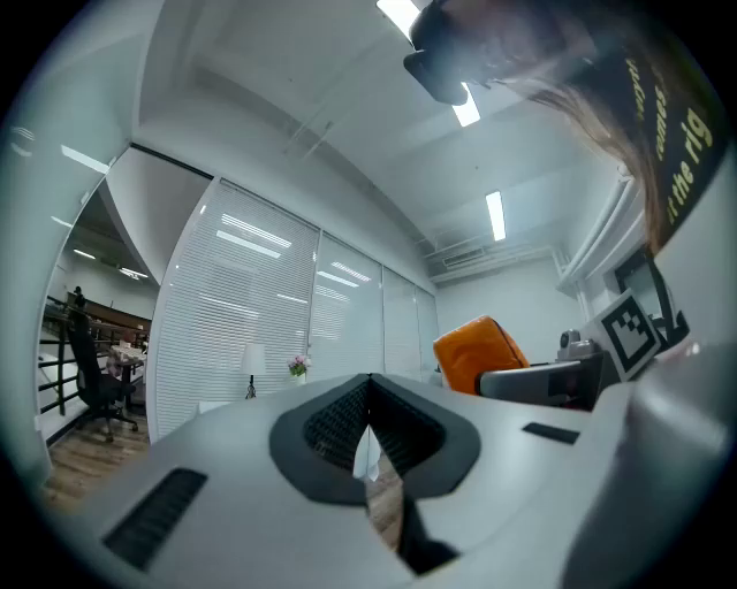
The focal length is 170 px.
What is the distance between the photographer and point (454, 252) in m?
3.675

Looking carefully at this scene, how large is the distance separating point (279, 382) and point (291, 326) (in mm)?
448

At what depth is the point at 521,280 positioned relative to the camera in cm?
314.7

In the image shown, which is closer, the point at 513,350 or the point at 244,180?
the point at 513,350

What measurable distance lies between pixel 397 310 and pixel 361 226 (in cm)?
134.0

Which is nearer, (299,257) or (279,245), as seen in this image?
(279,245)

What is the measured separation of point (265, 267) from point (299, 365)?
0.791 metres

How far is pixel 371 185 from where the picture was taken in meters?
2.425

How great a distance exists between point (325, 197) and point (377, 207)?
1.160 meters

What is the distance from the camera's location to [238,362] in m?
0.950

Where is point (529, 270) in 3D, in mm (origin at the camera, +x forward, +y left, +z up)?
(3076, -3583, 478)

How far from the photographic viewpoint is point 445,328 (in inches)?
151.85

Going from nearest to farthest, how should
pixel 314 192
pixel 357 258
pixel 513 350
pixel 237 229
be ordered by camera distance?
pixel 513 350 → pixel 237 229 → pixel 314 192 → pixel 357 258

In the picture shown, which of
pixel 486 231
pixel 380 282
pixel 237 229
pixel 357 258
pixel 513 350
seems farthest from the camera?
pixel 486 231

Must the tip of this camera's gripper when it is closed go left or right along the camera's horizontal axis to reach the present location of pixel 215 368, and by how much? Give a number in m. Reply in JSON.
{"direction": "left", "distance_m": 0.975}

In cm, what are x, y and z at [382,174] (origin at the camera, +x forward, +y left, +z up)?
(209.2, -18.1, 160.7)

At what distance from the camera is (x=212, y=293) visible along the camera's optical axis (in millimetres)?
904

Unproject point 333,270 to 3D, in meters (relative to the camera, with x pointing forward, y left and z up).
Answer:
(1.781, 0.378, 0.222)

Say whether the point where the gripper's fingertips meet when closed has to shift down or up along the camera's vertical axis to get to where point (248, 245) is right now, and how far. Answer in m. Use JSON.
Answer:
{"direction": "up", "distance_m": 0.412}

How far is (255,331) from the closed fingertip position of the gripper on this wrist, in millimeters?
1298

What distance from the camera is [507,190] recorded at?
6.866 ft

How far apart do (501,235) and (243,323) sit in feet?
11.521

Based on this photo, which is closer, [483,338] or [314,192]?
[483,338]

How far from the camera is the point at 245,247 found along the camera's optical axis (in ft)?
3.728

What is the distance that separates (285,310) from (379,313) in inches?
48.34

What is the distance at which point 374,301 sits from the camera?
86.85 inches

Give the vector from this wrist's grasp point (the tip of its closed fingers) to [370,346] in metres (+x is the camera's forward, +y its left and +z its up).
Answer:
(1.834, 0.001, -0.579)
